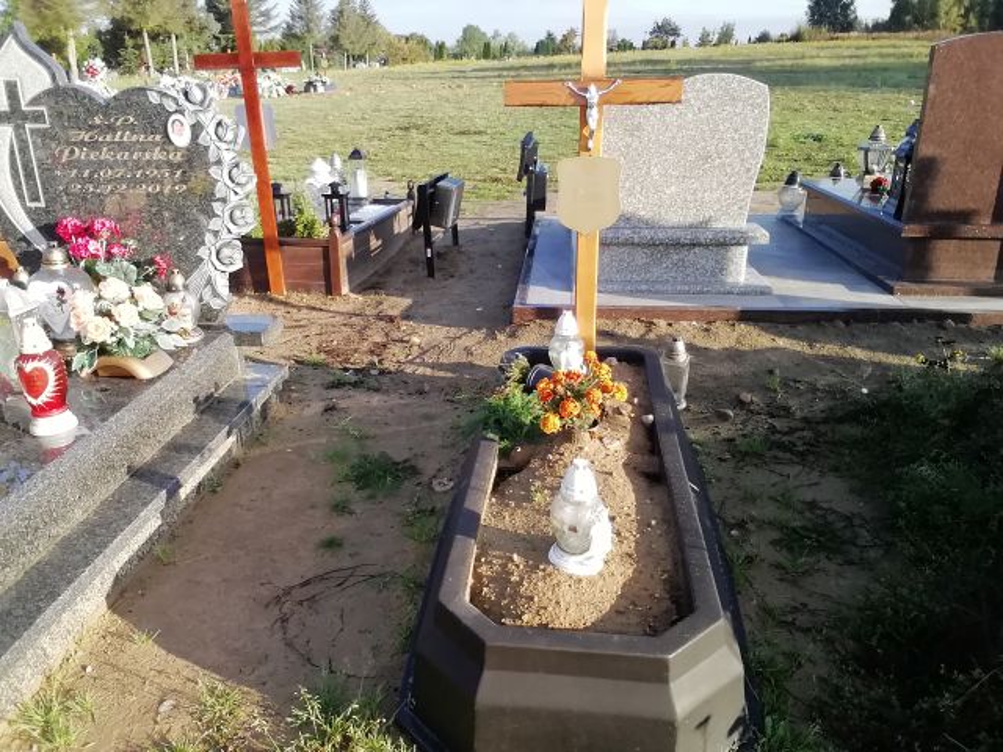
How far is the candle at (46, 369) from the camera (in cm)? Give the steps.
Endpoints: (28, 316), (56, 436)
True size: about 37.3 cm
Apparent size = sqrt((56 - 28)^2 + (436 - 316)^2) = 123 px
Focal length: about 810 px
Depth = focal length * true size / apparent size = 810 * 37.3 / 123 = 245.6 cm
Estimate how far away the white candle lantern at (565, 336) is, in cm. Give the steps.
Endpoints: (566, 309), (565, 371)
True size: about 24.9 cm
Apparent size = sqrt((566 - 565)^2 + (371 - 309)^2) = 62 px
Depth = focal length * true size / apparent size = 810 * 24.9 / 62 = 325.3 cm
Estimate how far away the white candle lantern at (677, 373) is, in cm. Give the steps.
Endpoints: (678, 336), (678, 409)
True size: about 31.7 cm
Apparent size = 409 - 336 = 73 px
Depth = focal length * true size / apparent size = 810 * 31.7 / 73 = 351.7 cm
